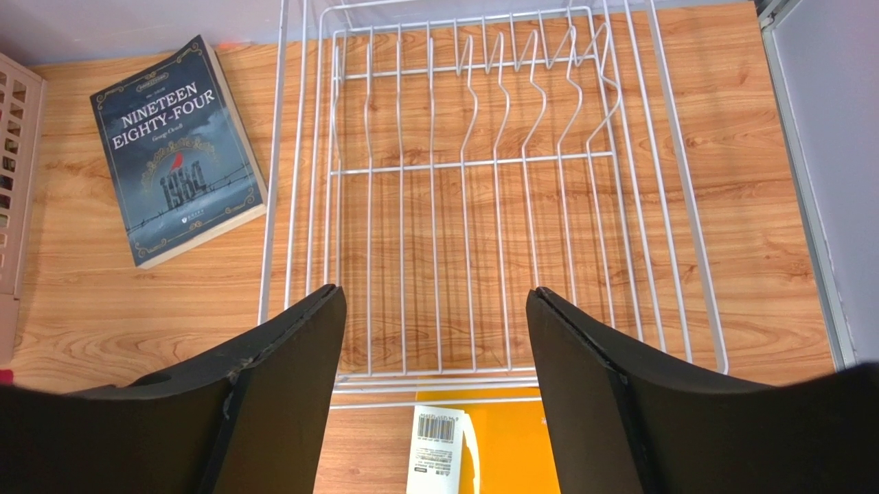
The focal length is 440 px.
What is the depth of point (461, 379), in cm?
35.5
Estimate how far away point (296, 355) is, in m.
0.10
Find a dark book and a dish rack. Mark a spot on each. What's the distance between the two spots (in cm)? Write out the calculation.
Dark book: pixel (184, 169), depth: about 44.8 cm
Dish rack: pixel (481, 149), depth: about 44.3 cm
Offset in the image plane: about 30.2 cm
Depth offset = 44.8 - 44.3 = 0.5 cm
Straight-line distance = sqrt(offset in the image plane^2 + depth offset^2) = sqrt(30.2^2 + 0.5^2) = 30.2 cm
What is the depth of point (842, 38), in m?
0.39
